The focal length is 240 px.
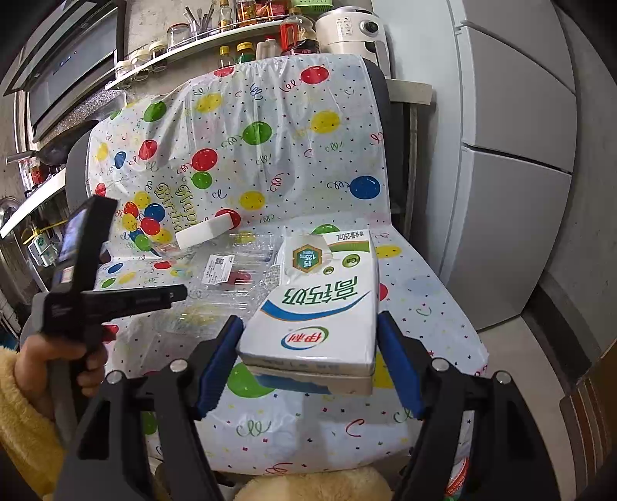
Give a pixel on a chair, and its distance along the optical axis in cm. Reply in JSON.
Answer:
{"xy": [424, 293], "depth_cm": 24.8}

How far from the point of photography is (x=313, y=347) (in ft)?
0.32

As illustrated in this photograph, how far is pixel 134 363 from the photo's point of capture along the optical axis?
0.634 ft

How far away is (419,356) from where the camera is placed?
7.6 cm

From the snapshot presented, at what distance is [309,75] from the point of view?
1.090 feet

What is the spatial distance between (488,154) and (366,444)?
501mm

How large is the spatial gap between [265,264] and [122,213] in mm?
368

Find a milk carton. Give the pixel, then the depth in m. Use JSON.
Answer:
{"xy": [320, 305], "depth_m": 0.121}

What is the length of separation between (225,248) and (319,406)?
31.8 cm

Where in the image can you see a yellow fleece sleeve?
[23, 416]

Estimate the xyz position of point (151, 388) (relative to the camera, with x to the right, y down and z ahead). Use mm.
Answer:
(-54, 44, 60)

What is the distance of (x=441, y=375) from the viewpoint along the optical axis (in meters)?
0.06

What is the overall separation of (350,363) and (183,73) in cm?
106.1

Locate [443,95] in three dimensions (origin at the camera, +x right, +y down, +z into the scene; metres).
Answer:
(0.298, -0.360, 0.364)

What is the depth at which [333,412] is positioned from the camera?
0.16 meters

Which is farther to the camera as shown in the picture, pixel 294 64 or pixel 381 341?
pixel 294 64

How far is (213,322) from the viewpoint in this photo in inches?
9.99

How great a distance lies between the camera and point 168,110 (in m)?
0.33

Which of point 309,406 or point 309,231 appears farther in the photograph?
point 309,231

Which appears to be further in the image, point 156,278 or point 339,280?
point 156,278
